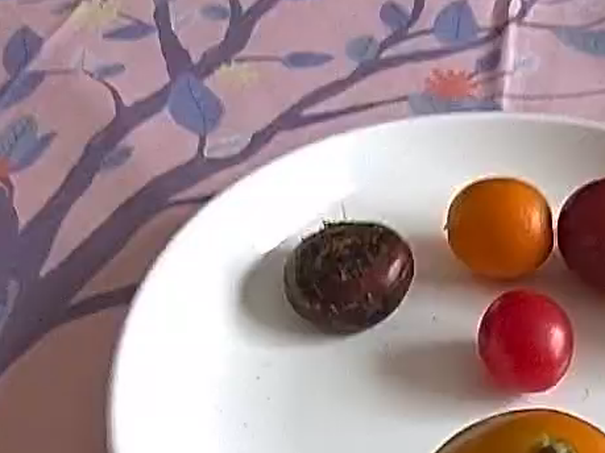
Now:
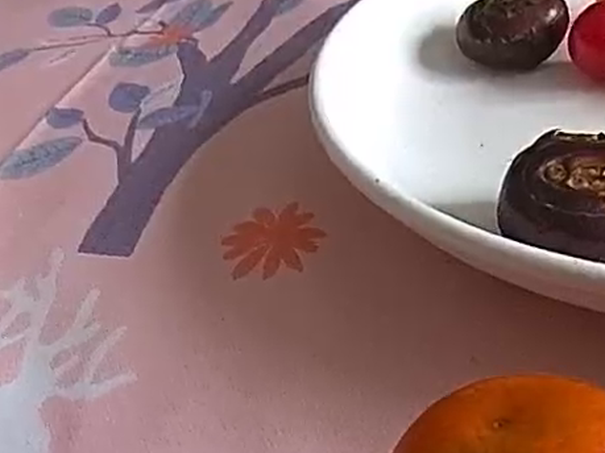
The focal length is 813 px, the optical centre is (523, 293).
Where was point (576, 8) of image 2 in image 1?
[427, 231]
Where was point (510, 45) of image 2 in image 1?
[342, 315]
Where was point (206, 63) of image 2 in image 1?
[17, 233]
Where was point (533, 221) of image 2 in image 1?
out of view
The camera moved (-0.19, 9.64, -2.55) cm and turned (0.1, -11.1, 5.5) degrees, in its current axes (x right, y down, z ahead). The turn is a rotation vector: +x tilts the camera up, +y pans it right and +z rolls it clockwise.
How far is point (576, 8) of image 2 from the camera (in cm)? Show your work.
In image 1: (427, 231)
Lens distortion: too large to triangulate
Depth by eye ~ 32.2 cm
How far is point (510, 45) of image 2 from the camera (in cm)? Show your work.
In image 1: (342, 315)
Lens distortion: too large to triangulate
Depth by eye ~ 27.7 cm
